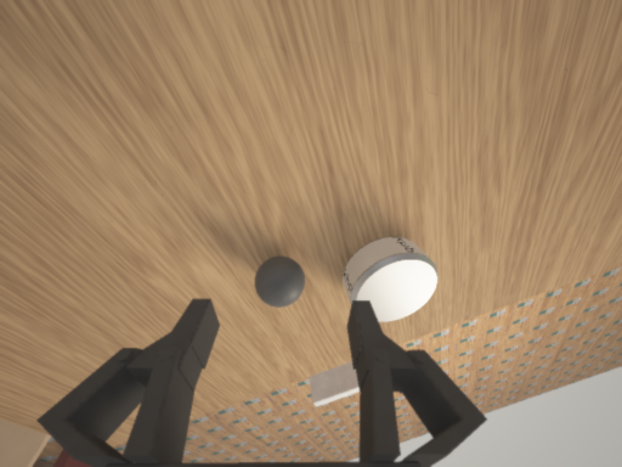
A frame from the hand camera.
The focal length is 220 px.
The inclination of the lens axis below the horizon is 58°.
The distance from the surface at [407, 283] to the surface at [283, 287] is 4 in.
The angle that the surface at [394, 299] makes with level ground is 0°.
